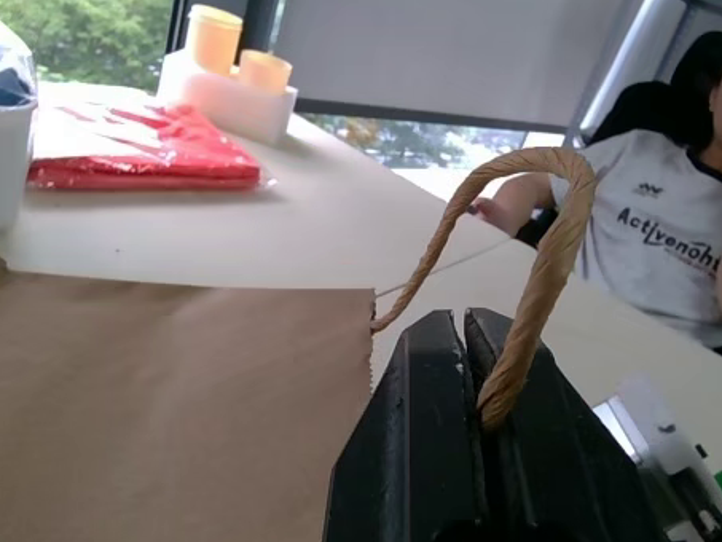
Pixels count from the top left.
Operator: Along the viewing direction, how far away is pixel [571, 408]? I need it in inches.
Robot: 2.6 in
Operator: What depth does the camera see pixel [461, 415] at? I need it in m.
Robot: 0.064 m
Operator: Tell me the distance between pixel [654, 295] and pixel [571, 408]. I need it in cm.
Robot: 105.6 cm
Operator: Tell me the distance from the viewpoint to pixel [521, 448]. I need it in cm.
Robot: 6.0 cm
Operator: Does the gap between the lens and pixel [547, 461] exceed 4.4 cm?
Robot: yes
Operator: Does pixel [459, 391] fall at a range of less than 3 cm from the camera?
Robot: no
